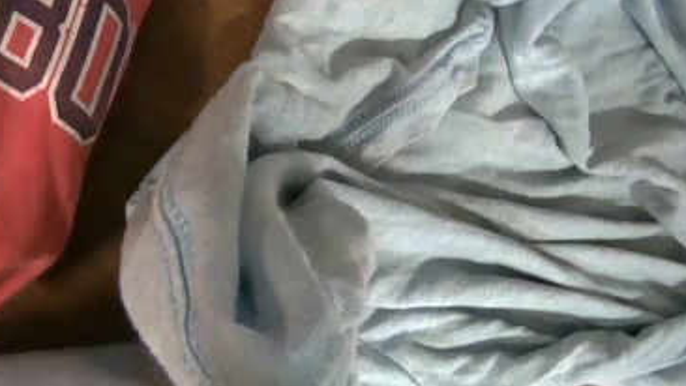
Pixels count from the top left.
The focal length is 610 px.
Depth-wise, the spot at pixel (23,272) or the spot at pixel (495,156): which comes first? spot at pixel (23,272)
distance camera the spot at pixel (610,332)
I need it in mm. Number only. 280
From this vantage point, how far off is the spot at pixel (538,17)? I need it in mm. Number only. 253
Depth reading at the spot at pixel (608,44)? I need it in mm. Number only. 282
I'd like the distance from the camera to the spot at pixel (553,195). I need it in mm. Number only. 271
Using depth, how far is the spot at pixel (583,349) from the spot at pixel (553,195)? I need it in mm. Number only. 70
